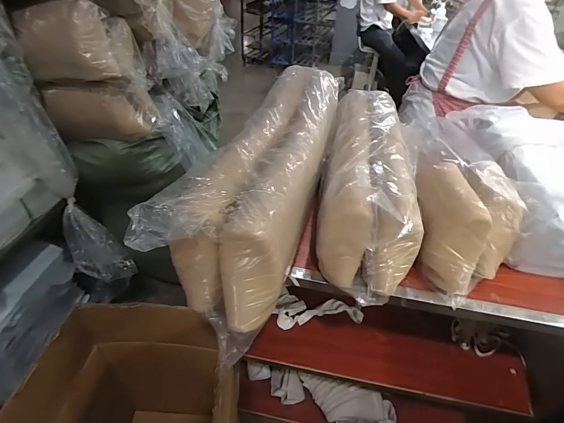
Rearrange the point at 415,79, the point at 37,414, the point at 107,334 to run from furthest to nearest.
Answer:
the point at 415,79
the point at 107,334
the point at 37,414

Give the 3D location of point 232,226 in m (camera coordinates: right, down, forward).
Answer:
(-0.067, 0.021, 0.446)

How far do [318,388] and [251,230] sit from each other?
796 mm

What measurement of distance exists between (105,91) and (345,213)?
684 millimetres

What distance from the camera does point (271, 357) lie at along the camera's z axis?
0.882 meters

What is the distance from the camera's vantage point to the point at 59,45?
73.0 cm

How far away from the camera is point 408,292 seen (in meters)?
0.594

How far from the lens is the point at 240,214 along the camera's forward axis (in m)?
0.449

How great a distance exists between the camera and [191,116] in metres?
1.303

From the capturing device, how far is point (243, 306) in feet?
1.619

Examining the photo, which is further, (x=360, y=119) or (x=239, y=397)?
(x=239, y=397)

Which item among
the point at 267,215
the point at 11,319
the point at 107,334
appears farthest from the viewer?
the point at 11,319

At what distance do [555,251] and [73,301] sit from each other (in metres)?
1.385

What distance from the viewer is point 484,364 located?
32.66 inches

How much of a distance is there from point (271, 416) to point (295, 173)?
901 mm

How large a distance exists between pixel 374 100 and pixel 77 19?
717 millimetres

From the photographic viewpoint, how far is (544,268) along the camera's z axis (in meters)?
0.632

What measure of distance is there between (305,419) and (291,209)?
0.868 m

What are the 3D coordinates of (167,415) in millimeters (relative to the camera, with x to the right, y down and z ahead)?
(-383, 679, 1103)

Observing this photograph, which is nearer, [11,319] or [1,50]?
[1,50]

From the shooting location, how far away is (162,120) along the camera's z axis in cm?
99.9

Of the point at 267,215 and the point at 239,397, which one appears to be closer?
the point at 267,215

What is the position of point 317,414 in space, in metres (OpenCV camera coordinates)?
(0.113, 0.655, 1.070)
